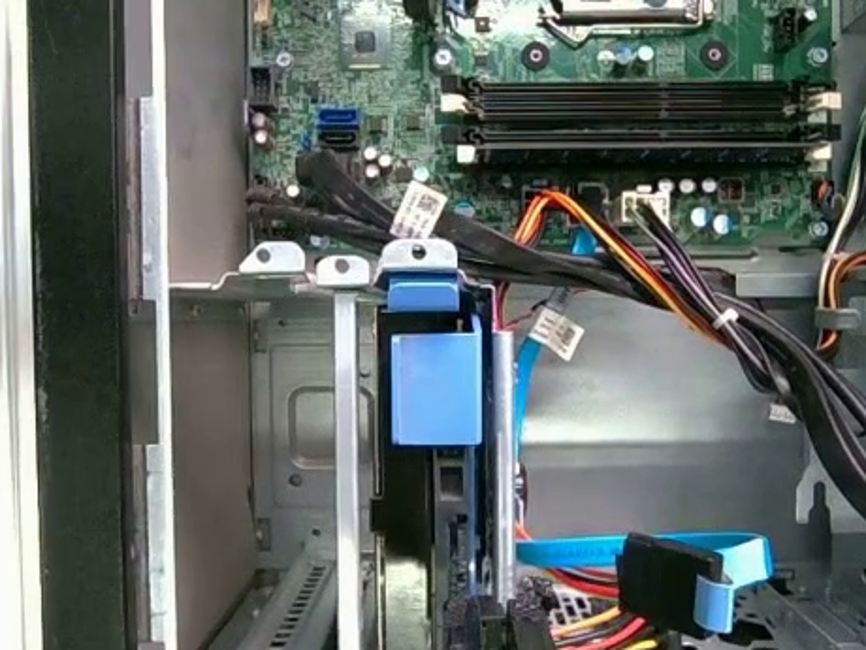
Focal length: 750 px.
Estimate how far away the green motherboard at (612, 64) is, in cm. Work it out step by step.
Real size ≈ 24.2 cm
Opposite edges: (255, 64), (833, 64)
Apparent size = 833 - 255 = 578 px
Depth = focal length · real size / apparent size = 750 · 24.2 / 578 = 31.4 cm
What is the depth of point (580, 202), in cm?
28.5
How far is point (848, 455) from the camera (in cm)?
21.4
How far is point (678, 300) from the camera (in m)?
0.260
